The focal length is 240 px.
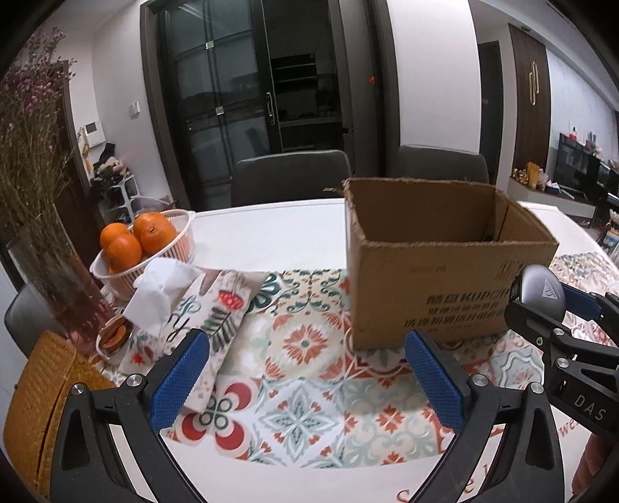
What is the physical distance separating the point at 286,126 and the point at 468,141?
1.304m

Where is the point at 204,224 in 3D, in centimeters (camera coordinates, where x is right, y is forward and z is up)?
(-27.5, 59.2, 10.4)

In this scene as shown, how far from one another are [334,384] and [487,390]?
0.199 meters

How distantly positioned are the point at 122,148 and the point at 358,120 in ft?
5.667

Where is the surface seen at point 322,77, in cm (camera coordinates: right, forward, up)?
(10.8, 131.4, 132.0)

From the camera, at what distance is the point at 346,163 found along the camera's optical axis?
631mm

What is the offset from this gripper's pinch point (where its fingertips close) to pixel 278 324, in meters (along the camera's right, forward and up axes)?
(-0.037, 0.176, -0.047)

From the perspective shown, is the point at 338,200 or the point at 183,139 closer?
the point at 338,200

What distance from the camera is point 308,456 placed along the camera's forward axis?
17.0 cm

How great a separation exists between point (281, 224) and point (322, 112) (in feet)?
4.646

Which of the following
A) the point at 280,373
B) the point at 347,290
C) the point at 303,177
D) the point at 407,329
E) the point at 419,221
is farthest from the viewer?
the point at 303,177

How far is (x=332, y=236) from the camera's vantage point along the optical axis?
0.463 meters

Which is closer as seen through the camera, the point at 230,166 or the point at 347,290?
the point at 347,290

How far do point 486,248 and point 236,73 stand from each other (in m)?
1.588

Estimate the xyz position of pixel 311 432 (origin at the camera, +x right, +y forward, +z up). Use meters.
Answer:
(0.004, 0.190, -0.166)

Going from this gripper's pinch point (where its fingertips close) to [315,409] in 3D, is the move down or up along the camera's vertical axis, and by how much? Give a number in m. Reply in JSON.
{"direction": "down", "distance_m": 0.115}

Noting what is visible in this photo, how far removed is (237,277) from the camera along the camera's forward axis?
31.3 cm

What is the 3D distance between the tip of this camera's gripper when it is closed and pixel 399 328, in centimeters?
13.7

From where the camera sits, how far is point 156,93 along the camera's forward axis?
41.02 inches

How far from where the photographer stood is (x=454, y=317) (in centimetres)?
20.9

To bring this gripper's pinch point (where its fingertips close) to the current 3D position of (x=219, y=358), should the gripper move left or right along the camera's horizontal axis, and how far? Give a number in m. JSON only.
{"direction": "left", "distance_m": 0.098}

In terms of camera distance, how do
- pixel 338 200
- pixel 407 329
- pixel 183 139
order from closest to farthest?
pixel 407 329 < pixel 338 200 < pixel 183 139

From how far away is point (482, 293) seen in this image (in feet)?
0.601

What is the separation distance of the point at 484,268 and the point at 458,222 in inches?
6.10

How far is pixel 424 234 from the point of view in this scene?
0.310 metres

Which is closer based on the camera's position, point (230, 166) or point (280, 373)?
point (280, 373)

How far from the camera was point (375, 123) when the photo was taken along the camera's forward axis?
132.8cm
